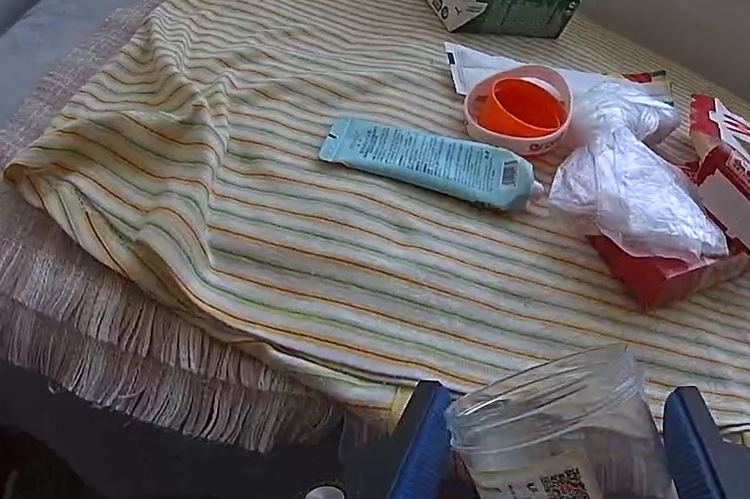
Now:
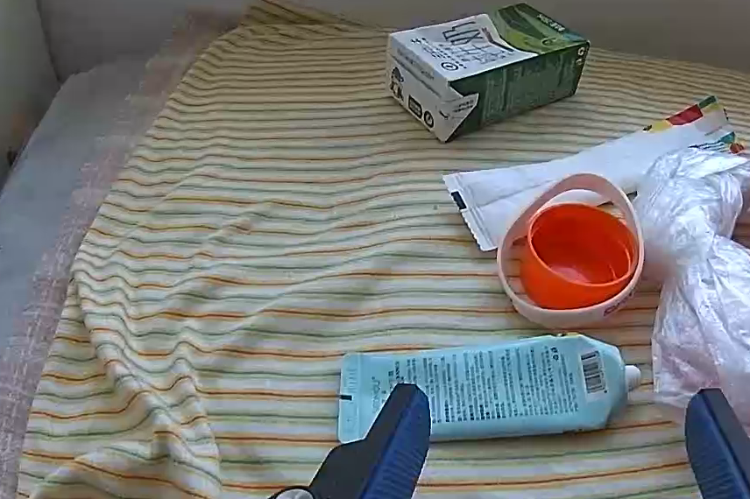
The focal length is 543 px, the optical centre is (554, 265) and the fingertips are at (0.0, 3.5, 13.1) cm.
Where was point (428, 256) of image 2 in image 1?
[418, 85]
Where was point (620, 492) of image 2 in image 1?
[504, 255]
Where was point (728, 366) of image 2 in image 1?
[606, 188]
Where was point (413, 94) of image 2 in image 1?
out of view
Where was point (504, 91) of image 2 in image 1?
[506, 10]
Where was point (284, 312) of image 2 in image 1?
[304, 82]
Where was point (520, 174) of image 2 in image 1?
[500, 61]
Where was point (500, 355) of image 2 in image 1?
[449, 143]
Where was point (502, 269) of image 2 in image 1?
[467, 104]
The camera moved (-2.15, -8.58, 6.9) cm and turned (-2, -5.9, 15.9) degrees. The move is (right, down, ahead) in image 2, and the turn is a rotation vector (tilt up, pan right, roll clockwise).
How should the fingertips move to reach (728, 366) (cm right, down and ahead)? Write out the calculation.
Same point in image 1: (606, 188)
Lens distortion: small
Corrected for the turn = (606, 188) rotated by (2, 5.9, -15.9) degrees = (637, 148)
Parallax in y = 148 − 366 = -218 px
Pixels from centre = 148 − 265 = -117 px
Depth = (focal length × move down − pixels from centre × move ahead) ÷ parallax = (543 × (-8.58) − (-117) × 6.9) ÷ (-218) = (-4658.94 − (-807.3)) ÷ (-218) = -3851.64 ÷ (-218) = 17.7 cm
Right of the camera ≈ 5.9 cm
Down from the camera ≈ 3.5 cm
From the fingertips = (right, down, depth) − fingertips = (5.9, 3.5, 17.7) − (0.0, 3.5, 13.1) = (5.9, 0.0, 4.6) cm
Would closing now pinch that exact spot? no
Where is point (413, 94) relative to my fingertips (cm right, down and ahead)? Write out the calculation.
Same point in image 1: out of view, so can't triangulate
Depth ≈ 27.4 cm
Right of the camera ≈ -7.6 cm
Down from the camera ≈ -9.1 cm
From the fingertips = (right, down, depth) − fingertips = (-7.6, -9.1, 27.4) − (0.0, 3.5, 13.1) = (-7.6, -12.6, 14.3) cm
Would closing now pinch that exact spot? no
